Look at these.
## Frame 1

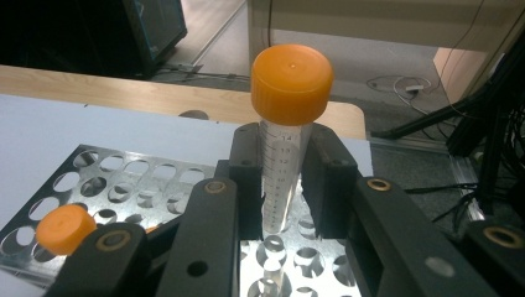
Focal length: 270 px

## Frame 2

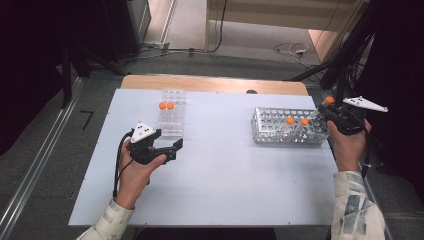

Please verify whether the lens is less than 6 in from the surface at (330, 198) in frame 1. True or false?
True
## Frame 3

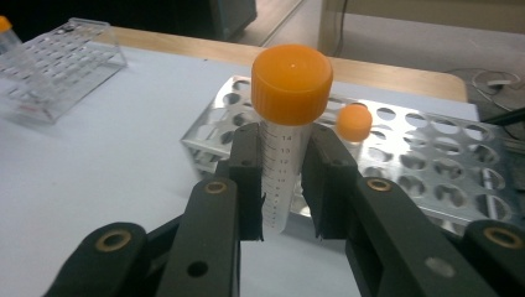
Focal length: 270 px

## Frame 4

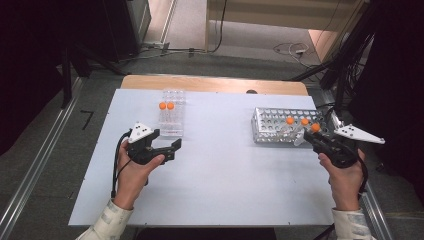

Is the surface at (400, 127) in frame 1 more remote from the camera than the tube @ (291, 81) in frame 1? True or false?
True
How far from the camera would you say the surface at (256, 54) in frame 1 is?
~60.0 in
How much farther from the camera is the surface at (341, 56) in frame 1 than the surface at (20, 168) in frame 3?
63.1 in
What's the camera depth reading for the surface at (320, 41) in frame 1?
~81.7 in
